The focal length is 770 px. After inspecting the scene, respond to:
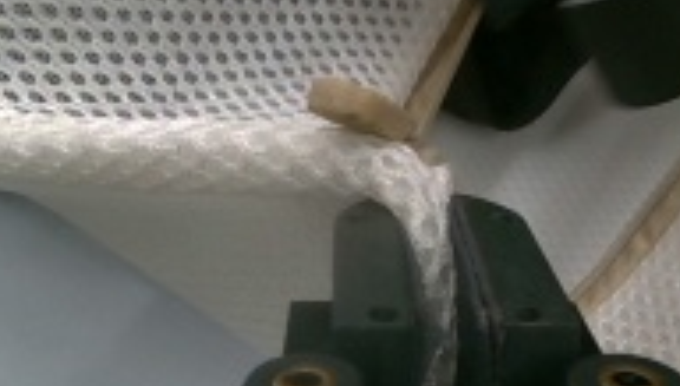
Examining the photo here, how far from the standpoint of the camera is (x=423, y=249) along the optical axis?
0.098 m

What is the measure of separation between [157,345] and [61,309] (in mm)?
26

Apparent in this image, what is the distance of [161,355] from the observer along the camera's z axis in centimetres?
18.0

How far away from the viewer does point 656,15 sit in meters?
0.107

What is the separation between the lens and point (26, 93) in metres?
0.149

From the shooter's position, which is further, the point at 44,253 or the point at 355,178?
the point at 44,253

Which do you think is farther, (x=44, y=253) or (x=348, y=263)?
(x=44, y=253)

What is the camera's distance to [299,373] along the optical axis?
72 mm

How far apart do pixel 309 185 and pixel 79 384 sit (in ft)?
0.311

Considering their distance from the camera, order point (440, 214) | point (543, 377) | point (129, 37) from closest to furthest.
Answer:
point (543, 377), point (440, 214), point (129, 37)

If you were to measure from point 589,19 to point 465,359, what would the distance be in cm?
5.5

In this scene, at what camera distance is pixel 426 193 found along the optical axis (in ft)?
0.344

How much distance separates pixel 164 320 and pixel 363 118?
0.323ft

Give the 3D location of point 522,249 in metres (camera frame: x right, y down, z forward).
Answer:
(0.022, 0.007, 0.091)

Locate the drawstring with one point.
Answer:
[363, 108]

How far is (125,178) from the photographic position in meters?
0.117

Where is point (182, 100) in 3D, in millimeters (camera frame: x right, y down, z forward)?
(-33, -19, 163)

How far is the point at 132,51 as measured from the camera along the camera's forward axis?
15.7 centimetres
